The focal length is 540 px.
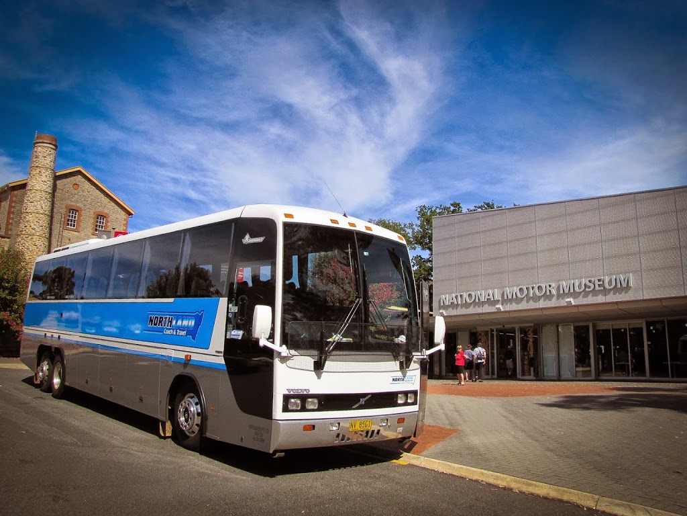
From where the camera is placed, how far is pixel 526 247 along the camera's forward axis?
27.0 meters

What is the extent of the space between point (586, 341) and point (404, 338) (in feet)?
71.9

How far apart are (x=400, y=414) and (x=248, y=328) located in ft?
7.65

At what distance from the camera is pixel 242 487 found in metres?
5.82

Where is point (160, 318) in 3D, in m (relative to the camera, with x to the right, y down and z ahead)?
(-2.83, 0.93, 8.32)

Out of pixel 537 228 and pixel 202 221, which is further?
pixel 537 228

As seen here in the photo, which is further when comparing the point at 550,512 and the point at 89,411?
the point at 89,411

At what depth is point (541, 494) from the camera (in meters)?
5.99

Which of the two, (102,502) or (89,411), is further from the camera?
(89,411)

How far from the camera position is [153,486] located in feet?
18.6

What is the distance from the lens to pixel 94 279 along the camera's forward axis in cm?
1080

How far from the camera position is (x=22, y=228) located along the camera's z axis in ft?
136

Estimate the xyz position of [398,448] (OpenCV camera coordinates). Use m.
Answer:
(0.85, 2.90, 8.21)

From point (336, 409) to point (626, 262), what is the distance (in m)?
21.3

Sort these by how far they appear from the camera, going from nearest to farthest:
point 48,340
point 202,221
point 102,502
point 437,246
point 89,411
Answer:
point 102,502
point 202,221
point 89,411
point 48,340
point 437,246

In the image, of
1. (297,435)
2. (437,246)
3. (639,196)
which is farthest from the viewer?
(437,246)

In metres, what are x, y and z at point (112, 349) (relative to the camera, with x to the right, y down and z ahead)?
(-4.17, 1.65, 9.71)

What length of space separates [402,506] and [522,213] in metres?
24.0

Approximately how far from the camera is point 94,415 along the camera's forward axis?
1020 centimetres

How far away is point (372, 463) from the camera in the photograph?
23.9 feet

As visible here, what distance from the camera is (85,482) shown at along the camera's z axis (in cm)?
568

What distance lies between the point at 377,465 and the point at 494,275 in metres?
22.2

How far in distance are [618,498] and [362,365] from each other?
3.07 metres
